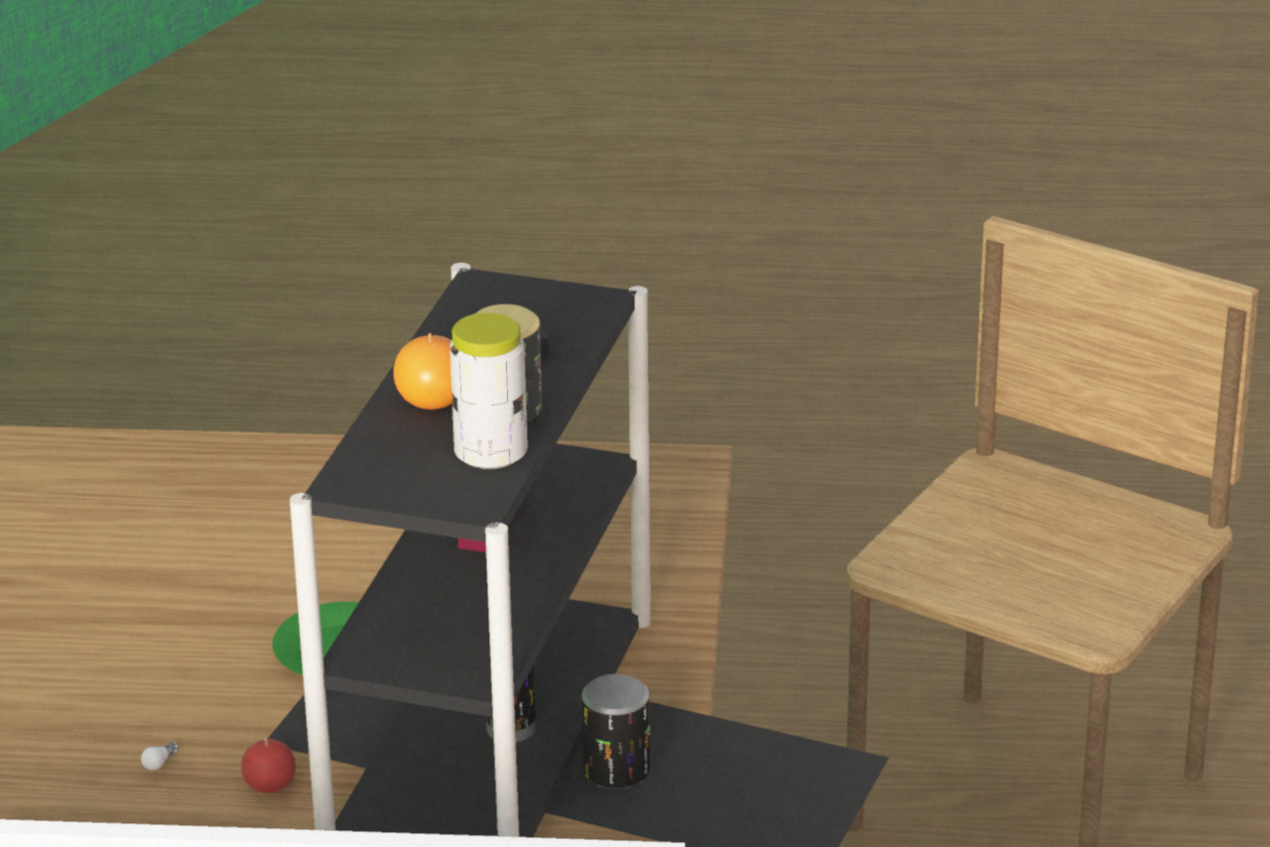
The jar at (488,391) and the can at (616,731): distance, in m? A rough figure will do. Reply in plain English.
Answer: The distance is about 0.5 meters.
Does the spot at (470,84) appear closer to the camera than the can at (616,731) in this picture? (Y/N)
Answer: N
What's the depth of the bulb at (157,756) in this frame, in m? A rough figure will do. Reply in plain English.
Answer: Approximately 3.8 meters.
